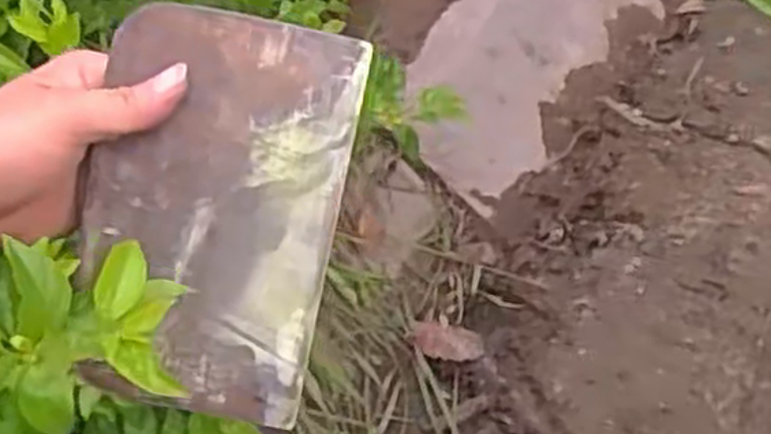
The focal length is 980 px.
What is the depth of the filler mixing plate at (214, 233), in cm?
46.0
